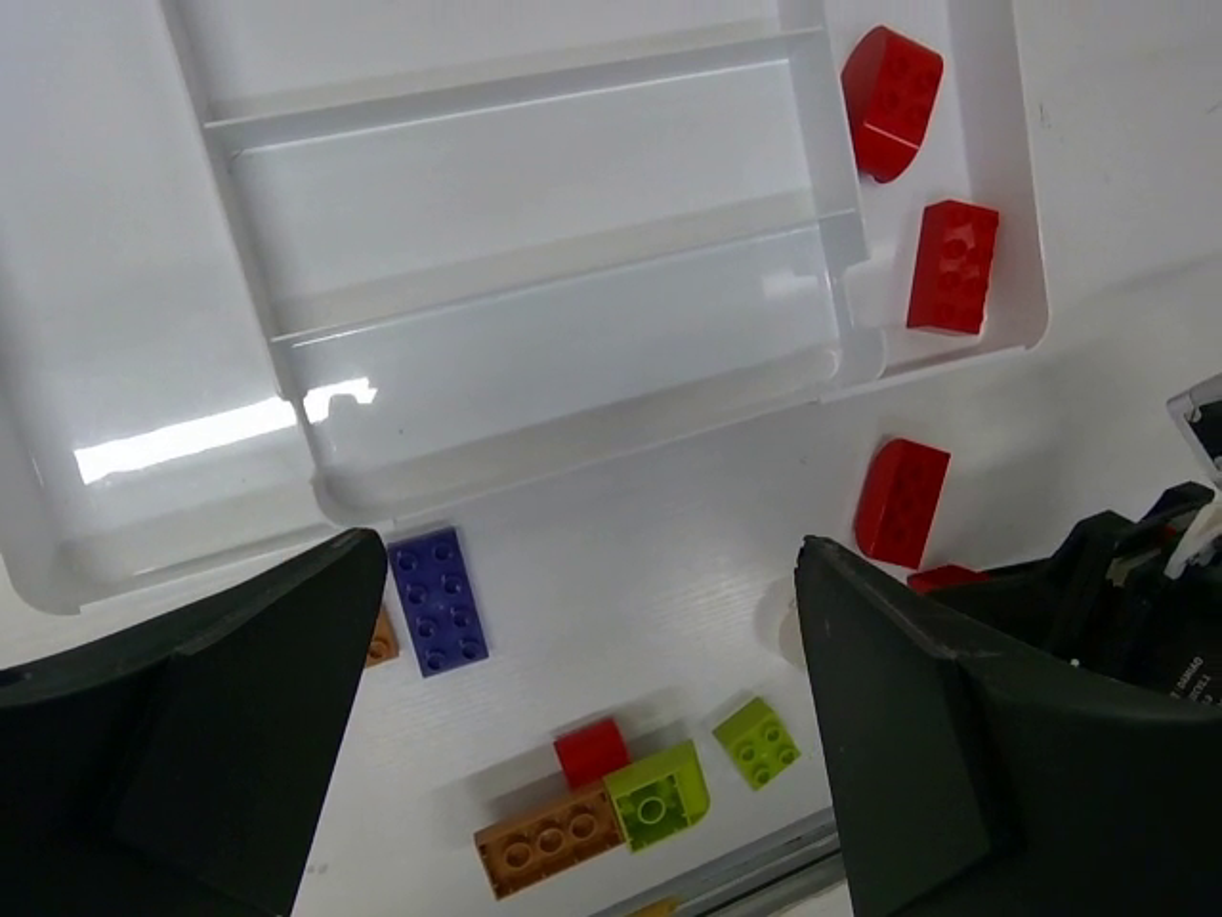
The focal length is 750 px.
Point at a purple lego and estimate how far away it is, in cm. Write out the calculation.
Position in the image: (438, 600)
Endpoints: (420, 537), (456, 667)
Span in the image = sqrt((456 - 420)^2 + (667 - 537)^2) = 135 px
Real span ≈ 6.4 cm
Depth = focal length * real span / span in the image = 750 * 6.4 / 135 = 35.6 cm
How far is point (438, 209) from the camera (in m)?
0.325
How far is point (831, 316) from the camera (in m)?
0.382
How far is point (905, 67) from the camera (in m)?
0.337
